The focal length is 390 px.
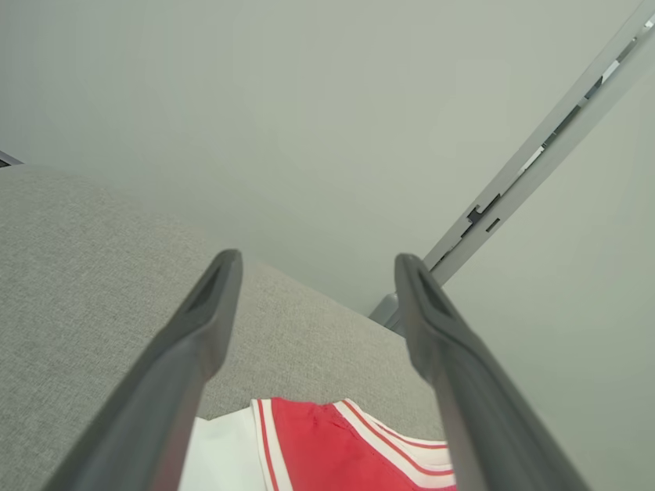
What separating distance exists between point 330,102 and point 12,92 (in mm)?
652

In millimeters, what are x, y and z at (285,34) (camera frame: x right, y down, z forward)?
(-73, -367, 650)

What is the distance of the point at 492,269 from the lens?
0.835 metres

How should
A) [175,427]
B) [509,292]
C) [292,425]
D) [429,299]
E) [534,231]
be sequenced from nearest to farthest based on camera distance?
[175,427] → [429,299] → [292,425] → [534,231] → [509,292]

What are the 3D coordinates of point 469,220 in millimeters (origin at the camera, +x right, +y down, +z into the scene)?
(289, -51, 796)

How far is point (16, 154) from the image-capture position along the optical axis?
0.784m

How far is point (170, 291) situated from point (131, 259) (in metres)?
0.051

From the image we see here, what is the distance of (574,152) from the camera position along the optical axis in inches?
27.85

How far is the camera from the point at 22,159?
0.789m

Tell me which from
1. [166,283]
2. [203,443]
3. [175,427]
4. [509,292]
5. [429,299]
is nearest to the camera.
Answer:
[175,427]

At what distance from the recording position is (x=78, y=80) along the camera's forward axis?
0.702 metres

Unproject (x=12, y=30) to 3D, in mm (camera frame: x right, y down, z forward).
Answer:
(-599, -410, 664)

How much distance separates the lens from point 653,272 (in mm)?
794

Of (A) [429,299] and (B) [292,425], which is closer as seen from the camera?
(A) [429,299]

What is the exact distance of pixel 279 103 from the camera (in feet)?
2.311

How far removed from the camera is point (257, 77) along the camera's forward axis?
685mm

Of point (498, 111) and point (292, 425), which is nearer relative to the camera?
point (292, 425)

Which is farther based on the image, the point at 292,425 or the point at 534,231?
the point at 534,231

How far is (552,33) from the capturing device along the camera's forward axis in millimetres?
627

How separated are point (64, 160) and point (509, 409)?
0.955 meters

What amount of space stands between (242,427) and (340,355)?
5.88 inches

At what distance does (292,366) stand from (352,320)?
149mm

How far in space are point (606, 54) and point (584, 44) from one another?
38 millimetres
